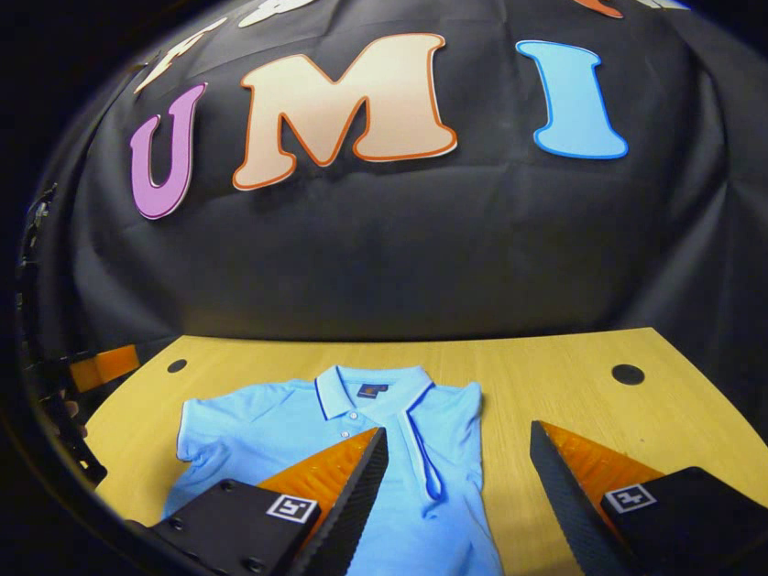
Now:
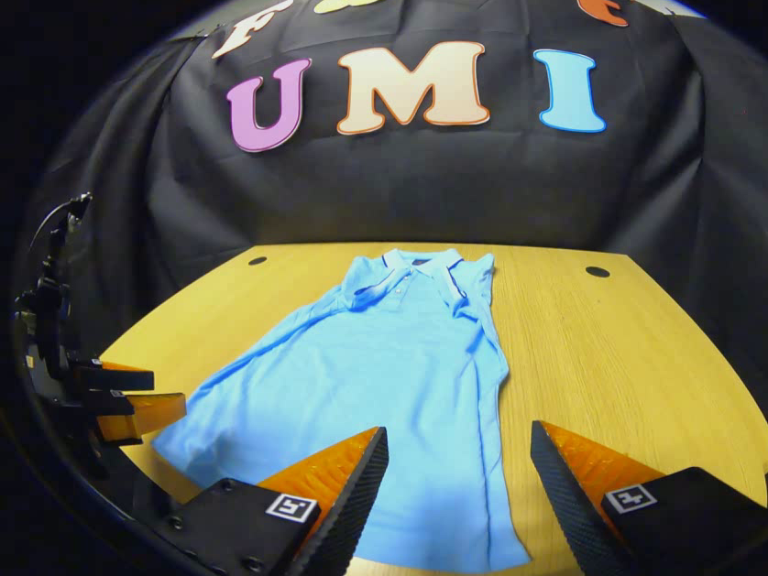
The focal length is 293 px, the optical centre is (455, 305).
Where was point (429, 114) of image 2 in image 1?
[362, 147]
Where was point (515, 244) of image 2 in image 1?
[507, 335]
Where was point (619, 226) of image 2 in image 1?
[641, 290]
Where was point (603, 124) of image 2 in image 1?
[624, 144]
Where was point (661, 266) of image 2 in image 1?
[685, 334]
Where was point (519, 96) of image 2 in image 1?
[499, 108]
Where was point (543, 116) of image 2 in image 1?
[538, 137]
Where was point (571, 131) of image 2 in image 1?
[581, 158]
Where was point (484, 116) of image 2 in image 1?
[448, 143]
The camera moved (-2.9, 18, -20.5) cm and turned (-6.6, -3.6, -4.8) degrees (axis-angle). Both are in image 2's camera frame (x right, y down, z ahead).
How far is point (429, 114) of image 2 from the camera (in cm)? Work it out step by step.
Same point in image 1: (362, 147)
Lens distortion: too large to triangulate
Depth by eye ≈ 53.1 cm
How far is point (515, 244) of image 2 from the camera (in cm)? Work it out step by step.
Same point in image 1: (507, 335)
Lens distortion: too large to triangulate
Depth by eye ≈ 72.2 cm
